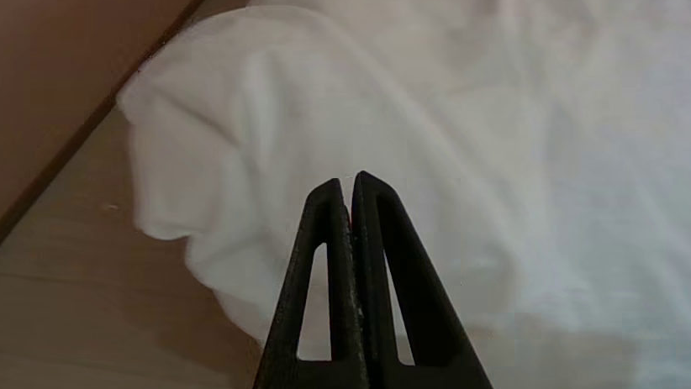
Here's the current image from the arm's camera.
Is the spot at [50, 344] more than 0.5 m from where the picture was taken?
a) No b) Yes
b)
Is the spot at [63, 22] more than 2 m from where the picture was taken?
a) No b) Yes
a)
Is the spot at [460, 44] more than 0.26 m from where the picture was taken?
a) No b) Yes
b)
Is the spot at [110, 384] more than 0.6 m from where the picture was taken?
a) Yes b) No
a)
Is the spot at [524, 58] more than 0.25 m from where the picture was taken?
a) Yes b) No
a)
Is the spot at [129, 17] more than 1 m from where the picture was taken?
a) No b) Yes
b)
